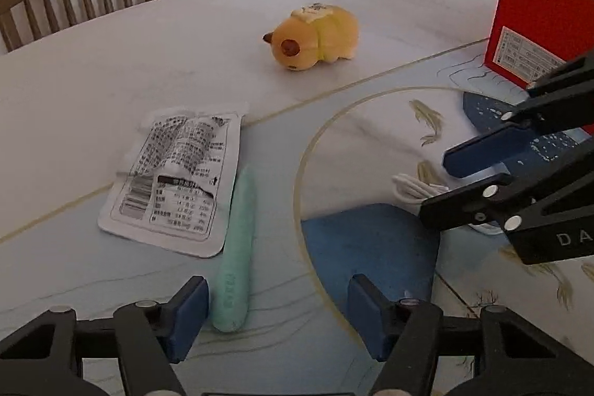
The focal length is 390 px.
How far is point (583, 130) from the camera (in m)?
0.254
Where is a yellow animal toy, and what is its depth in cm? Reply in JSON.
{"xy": [317, 39], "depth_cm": 27.1}
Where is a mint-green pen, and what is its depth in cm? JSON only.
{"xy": [236, 250], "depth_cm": 17.7}
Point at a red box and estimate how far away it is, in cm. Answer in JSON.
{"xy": [544, 41], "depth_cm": 25.3}
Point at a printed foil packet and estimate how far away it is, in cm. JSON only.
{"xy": [178, 183], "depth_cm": 19.3}
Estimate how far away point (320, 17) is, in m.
0.269
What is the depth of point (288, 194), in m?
0.207
